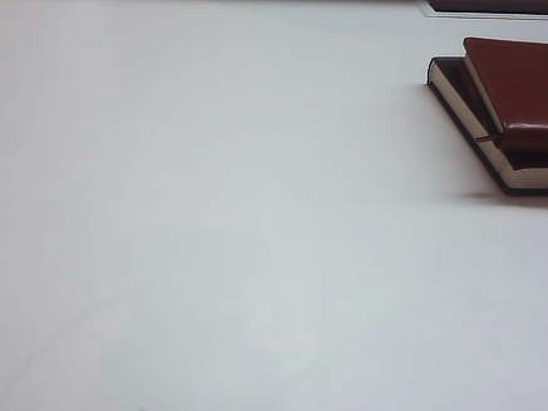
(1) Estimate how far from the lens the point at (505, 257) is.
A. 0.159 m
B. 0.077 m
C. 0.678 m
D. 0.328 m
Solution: D
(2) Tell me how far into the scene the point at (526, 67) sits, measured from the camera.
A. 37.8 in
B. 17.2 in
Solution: B
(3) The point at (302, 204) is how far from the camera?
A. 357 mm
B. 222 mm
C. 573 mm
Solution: A
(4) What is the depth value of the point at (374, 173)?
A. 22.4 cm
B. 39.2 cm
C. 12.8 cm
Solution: B
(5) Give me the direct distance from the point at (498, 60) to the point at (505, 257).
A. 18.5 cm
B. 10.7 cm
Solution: A
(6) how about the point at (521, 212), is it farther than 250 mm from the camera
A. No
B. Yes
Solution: B
